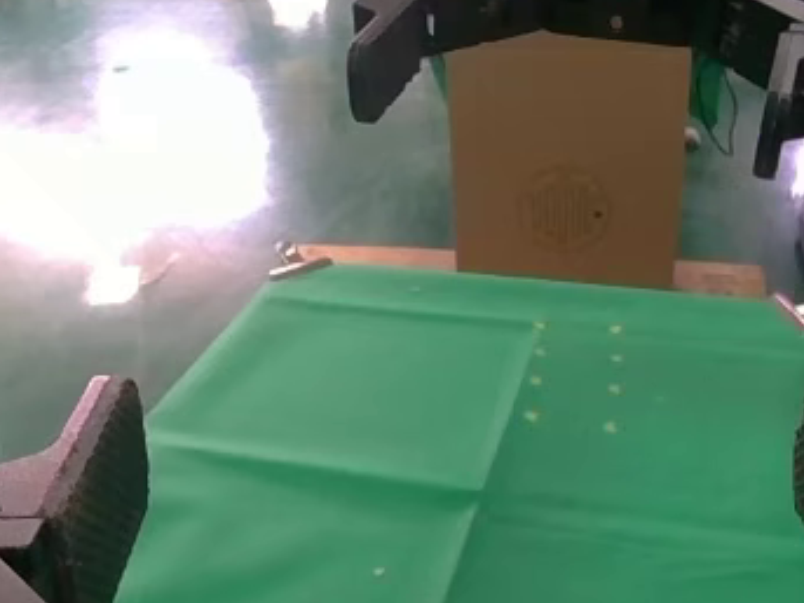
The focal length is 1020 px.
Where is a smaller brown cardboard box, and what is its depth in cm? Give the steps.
Pixel: (570, 106)
Edges: (450, 151), (682, 165)
Size in the image = sqrt((682 - 450)^2 + (165 - 151)^2) = 232 px
True size: about 39.2 cm
Depth = focal length * true size / size in the image = 1020 * 39.2 / 232 = 172.3 cm
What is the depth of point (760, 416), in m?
0.927
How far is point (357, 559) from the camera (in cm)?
77.5
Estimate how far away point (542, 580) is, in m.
0.758
